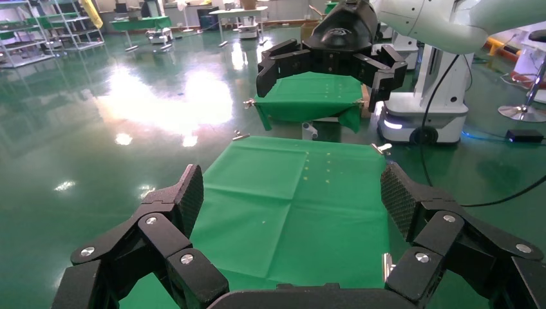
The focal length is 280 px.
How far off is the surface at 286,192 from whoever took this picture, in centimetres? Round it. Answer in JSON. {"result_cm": 83}
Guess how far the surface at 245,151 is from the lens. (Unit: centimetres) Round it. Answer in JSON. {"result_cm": 102}
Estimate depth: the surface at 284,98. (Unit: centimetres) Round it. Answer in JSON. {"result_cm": 143}
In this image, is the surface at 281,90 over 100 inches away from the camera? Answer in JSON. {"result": false}
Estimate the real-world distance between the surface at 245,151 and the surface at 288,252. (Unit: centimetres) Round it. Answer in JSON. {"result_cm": 45}
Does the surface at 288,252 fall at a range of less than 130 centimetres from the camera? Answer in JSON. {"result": true}
